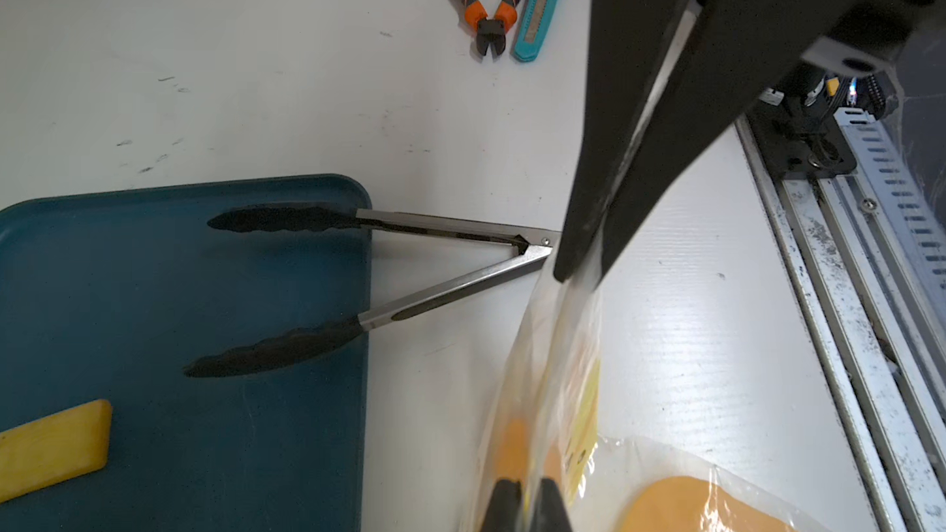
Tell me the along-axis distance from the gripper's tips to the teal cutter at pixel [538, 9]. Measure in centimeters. The teal cutter at pixel [538, 9]: 41.7 cm.
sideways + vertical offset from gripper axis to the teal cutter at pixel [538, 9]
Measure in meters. Move the gripper 0.012 m right and 0.093 m up.
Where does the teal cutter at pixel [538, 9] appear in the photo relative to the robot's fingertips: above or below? The teal cutter at pixel [538, 9] appears above the robot's fingertips in the photo.
